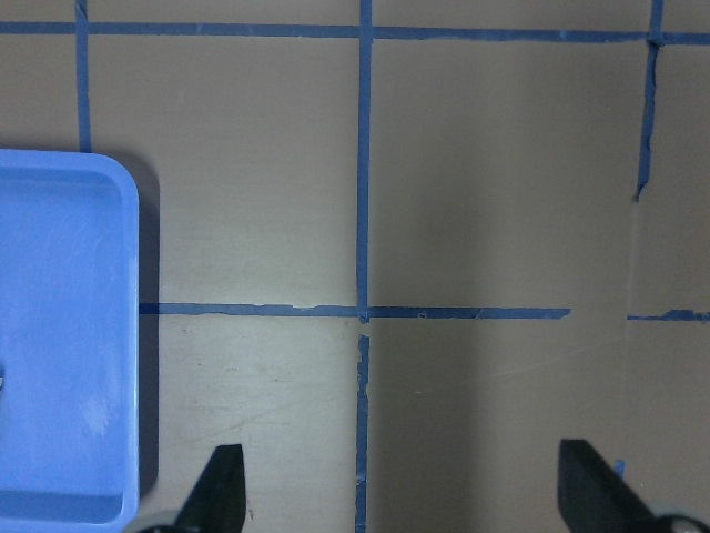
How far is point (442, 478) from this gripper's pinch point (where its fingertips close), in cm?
35.2

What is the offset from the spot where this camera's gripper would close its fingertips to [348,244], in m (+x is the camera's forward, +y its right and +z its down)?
(0.292, -0.020, -0.078)

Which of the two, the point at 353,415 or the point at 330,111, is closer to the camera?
the point at 330,111

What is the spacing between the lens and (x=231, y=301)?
457 mm

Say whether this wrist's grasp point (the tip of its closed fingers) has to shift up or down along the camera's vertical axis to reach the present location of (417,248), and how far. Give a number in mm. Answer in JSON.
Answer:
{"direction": "up", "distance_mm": 75}

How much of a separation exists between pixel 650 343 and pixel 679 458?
0.115 meters

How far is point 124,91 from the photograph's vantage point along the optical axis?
436 millimetres

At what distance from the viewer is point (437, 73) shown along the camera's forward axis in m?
0.436

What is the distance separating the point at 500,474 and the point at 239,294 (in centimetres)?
29.2

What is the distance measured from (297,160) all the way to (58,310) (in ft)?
0.820

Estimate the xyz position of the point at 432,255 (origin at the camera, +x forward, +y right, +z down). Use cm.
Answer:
(45.4, 6.5, -1.1)

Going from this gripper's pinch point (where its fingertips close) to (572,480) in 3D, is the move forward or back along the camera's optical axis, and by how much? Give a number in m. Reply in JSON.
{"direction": "back", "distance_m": 0.026}

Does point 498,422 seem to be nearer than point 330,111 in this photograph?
No

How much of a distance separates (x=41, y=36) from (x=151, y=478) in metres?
0.399

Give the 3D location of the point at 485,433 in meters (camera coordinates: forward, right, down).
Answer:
(0.473, 0.117, 0.152)

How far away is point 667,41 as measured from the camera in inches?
17.08

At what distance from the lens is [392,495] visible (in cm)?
47.9

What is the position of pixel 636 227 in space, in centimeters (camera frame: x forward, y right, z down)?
(45.2, 24.5, -3.6)

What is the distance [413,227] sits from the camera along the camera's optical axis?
451 millimetres

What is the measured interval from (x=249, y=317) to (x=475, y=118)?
0.861ft

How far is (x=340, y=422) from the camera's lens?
471 mm

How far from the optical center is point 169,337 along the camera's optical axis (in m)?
0.460

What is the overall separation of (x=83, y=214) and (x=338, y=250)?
22.3 centimetres

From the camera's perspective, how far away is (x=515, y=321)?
46.1cm
